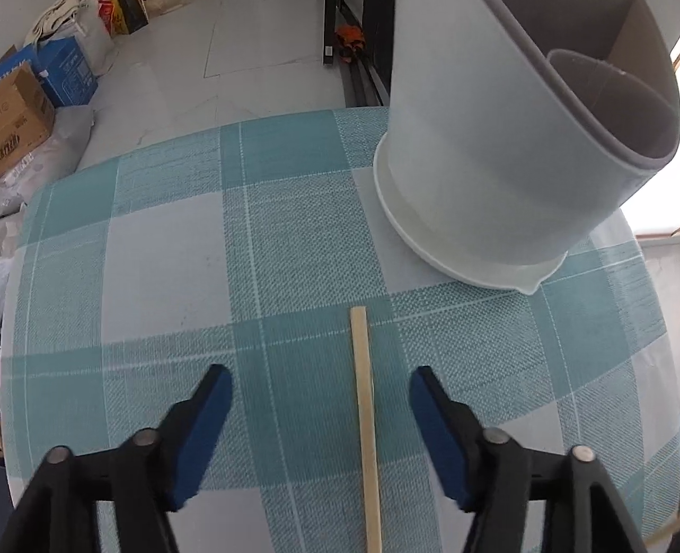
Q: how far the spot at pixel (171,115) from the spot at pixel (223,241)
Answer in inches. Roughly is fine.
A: Estimated: 34 inches.
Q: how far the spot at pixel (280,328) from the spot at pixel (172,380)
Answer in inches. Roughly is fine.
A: Estimated: 2 inches.
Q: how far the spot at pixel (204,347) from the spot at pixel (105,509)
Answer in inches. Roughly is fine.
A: Estimated: 4 inches.
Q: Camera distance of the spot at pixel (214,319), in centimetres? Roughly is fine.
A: Roughly 13 centimetres from the viewpoint.
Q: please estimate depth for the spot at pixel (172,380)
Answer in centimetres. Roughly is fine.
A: About 12 centimetres.
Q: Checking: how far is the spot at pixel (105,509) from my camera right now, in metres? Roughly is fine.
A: I'd estimate 0.09 metres.
